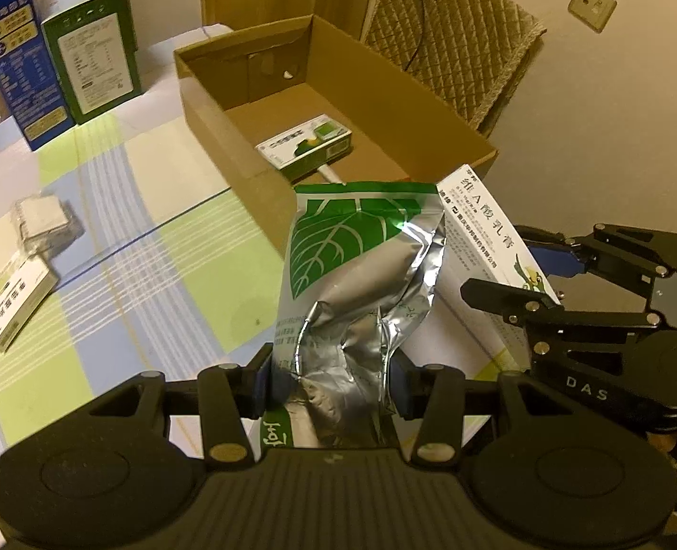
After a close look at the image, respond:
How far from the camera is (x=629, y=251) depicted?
0.155m

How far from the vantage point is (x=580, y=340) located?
13.0 cm

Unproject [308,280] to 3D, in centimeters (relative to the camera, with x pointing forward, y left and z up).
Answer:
(12.9, 1.1, -0.2)

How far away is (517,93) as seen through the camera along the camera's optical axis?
67.1 cm

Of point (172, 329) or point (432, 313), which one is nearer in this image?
point (172, 329)

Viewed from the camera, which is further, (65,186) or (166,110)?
(166,110)

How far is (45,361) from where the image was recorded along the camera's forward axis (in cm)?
27.6

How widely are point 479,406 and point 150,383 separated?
9.1 cm

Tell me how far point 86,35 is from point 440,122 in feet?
1.614

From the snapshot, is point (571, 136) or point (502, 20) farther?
point (571, 136)

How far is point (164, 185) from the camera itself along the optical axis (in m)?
0.396

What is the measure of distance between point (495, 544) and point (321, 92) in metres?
0.573

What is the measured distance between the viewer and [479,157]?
342 mm

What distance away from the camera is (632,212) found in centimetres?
59.1

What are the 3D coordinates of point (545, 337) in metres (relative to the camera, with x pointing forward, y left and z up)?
(0.139, -0.093, -0.029)

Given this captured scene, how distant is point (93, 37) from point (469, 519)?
1.923 ft

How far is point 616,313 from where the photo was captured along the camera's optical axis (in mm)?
123
